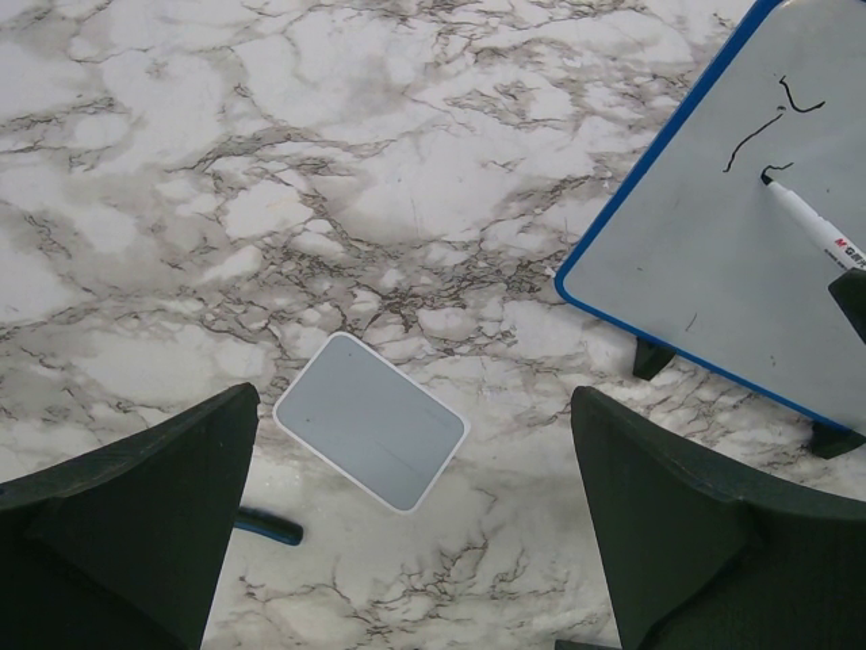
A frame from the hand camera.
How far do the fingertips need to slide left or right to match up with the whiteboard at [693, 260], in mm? Right by 147 mm.
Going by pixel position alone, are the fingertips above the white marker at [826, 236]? Nope.
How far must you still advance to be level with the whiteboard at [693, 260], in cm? About 13.4 cm.
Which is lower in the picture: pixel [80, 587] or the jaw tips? Pixel [80, 587].
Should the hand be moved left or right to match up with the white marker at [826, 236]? Right.
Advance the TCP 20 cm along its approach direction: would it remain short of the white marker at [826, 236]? Nope.
